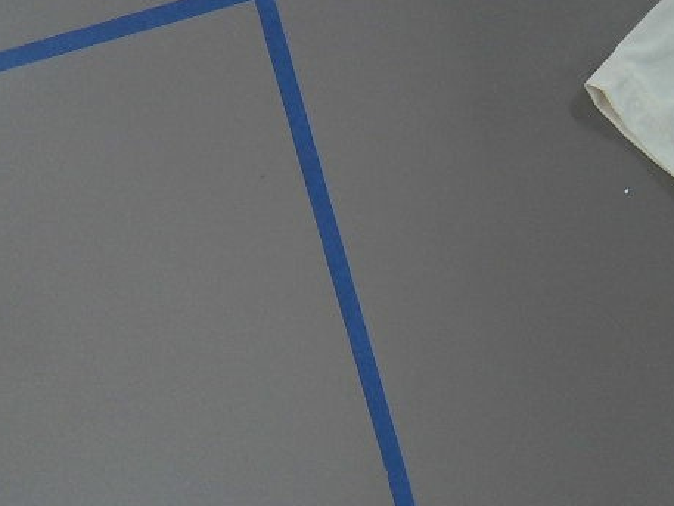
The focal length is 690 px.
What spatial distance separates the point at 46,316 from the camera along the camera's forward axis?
34.9cm

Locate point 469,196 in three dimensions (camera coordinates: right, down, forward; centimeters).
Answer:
(6.7, -2.9, 35.0)

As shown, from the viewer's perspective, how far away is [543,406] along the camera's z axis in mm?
354

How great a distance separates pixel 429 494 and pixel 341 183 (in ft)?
0.543

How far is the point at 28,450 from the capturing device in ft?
1.154

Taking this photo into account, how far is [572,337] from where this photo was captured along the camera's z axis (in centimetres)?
35.3

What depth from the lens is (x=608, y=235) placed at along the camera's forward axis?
1.156 feet

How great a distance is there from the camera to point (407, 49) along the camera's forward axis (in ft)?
1.140

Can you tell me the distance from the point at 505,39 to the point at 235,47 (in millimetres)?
137

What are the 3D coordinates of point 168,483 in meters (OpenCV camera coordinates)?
(-0.087, 0.118, 0.353)

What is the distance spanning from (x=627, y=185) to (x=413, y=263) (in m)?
0.115

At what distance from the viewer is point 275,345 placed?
0.352 meters

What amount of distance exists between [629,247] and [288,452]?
0.203 meters

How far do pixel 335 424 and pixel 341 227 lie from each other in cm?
10.0

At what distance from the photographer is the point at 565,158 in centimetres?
35.1

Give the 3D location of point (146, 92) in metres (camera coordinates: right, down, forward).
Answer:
(-0.097, -0.082, 0.346)

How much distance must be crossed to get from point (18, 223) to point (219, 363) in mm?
126

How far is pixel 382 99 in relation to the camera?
1.142ft
